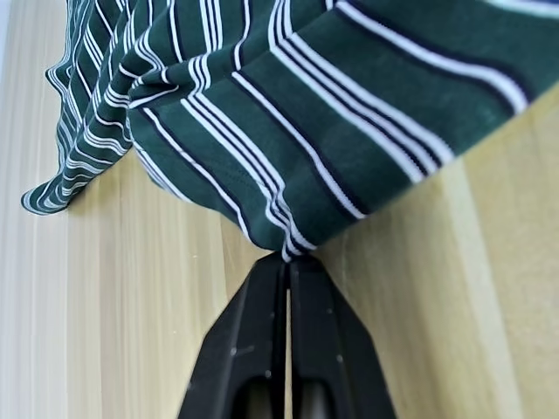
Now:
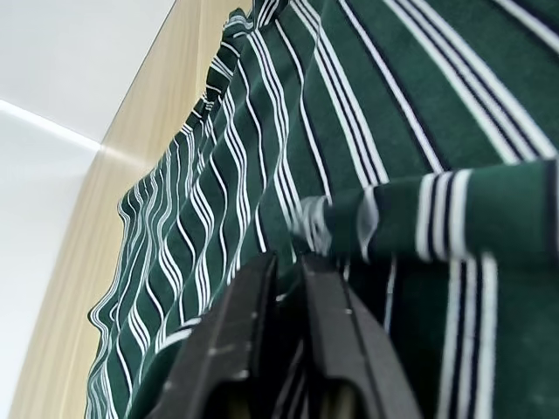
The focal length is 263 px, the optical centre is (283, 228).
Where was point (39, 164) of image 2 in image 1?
out of view
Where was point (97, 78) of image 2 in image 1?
out of view
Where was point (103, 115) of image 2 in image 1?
out of view
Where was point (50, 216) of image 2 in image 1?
out of view
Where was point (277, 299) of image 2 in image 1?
on the gripper
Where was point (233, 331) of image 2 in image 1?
on the gripper
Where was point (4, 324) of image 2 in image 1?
out of view
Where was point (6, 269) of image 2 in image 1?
out of view
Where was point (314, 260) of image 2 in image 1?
on the gripper
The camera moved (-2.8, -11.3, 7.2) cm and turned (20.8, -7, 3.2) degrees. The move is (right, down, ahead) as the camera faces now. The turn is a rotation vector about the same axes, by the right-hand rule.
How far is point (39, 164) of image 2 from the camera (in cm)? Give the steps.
Same point in image 1: out of view, so can't triangulate
Depth by eye: about 71.6 cm
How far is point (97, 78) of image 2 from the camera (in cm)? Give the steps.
Same point in image 1: out of view, so can't triangulate
Depth by eye: about 68.2 cm
